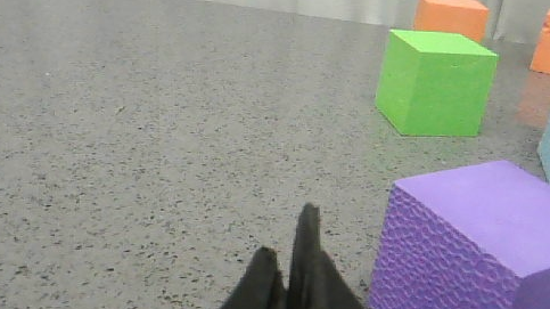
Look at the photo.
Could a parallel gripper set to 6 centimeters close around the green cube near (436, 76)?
No.

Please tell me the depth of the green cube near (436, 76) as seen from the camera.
38.5 centimeters.

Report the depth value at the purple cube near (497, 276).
16.8 centimeters.

